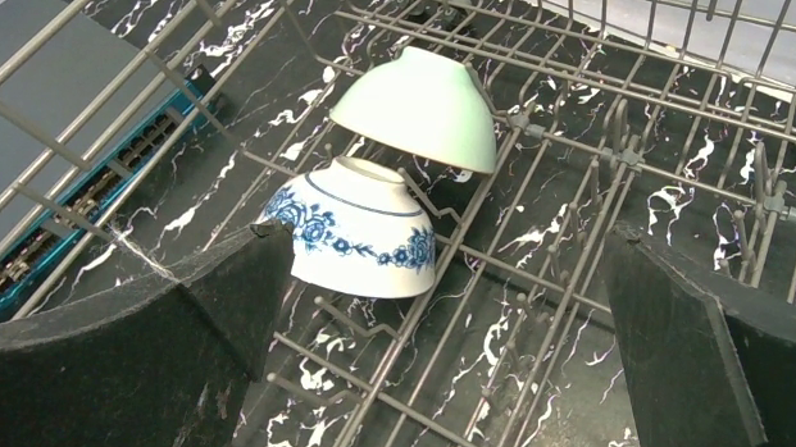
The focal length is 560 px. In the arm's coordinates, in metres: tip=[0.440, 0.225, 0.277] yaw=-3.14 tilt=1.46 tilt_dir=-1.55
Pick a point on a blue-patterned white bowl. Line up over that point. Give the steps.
Blue-patterned white bowl: at (364, 231)
Going straight down, the gripper lands at: (517, 409)
Offset right in the picture ≈ -0.070 m
Offset up in the picture ≈ 0.072 m
Picture right, in the arm's axes = (cos(yaw), sin(yaw)) = (cos(-3.14), sin(-3.14)) = (-1.000, -0.002)
Picture up, in the arm's axes = (-sin(yaw), cos(yaw)) = (0.002, -1.000)
Move = offset right × picture right + offset up × picture up = -0.070 × (-1.000, -0.002) + 0.072 × (0.002, -1.000) = (0.070, -0.072) m
Goal = tip + move = (0.440, 0.225) + (0.070, -0.072) = (0.510, 0.153) m
Length of the move = √(0.070² + (-0.072)²) = 0.100 m
Already lined up (within 0.02 m)? 0.100 ≥ 0.02, so no
